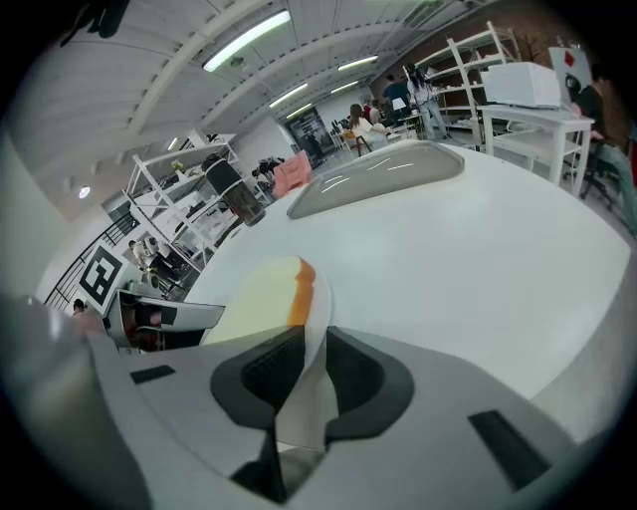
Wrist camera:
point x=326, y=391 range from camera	0.08 m
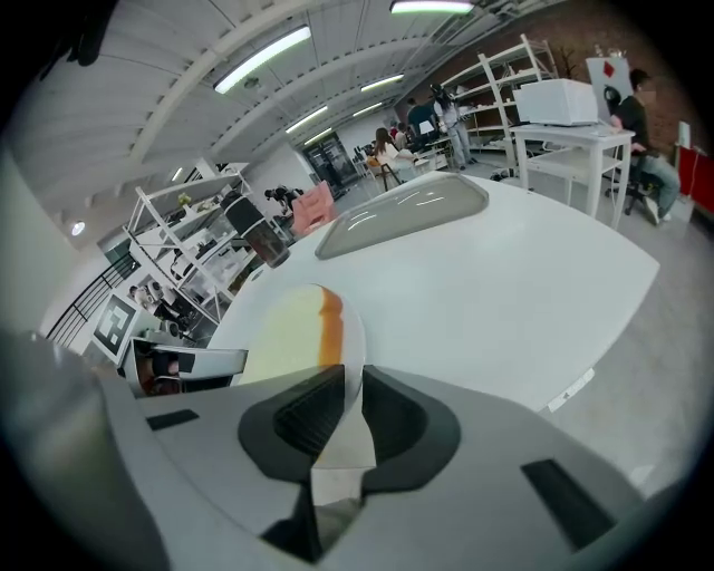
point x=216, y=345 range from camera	0.35 m
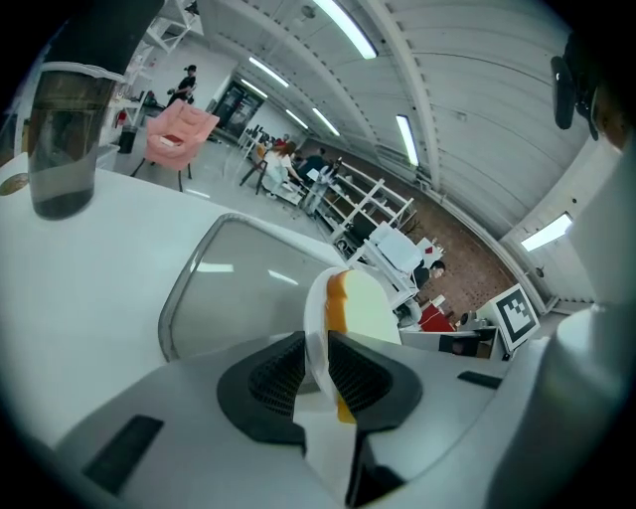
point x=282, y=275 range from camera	0.23 m
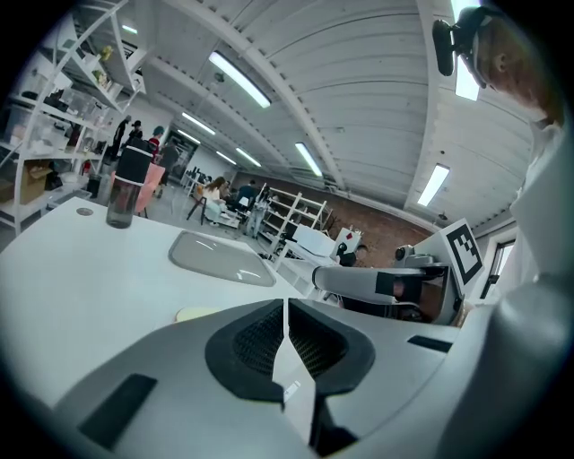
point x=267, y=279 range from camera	0.49 m
